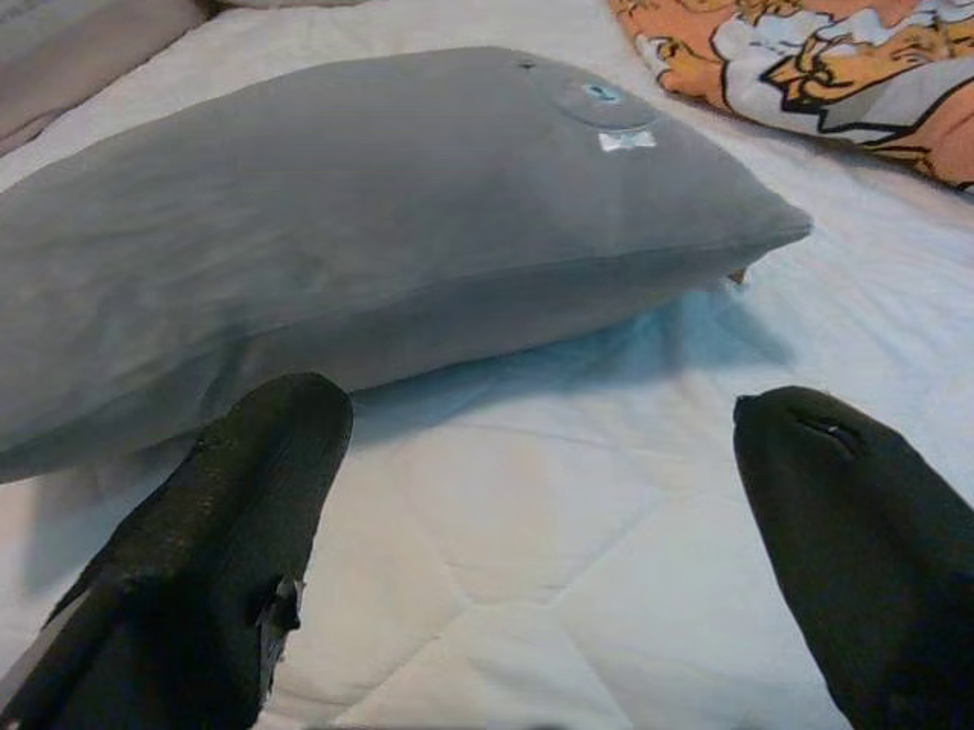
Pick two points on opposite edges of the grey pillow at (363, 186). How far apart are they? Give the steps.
True size ≈ 16.7 cm
Edge pixels: (332, 64), (411, 374)
Size in the image = √((411 - 332)² + (374 - 64)²) = 320 px
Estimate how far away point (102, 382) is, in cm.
26.9
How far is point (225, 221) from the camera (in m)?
0.273
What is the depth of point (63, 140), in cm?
76.1
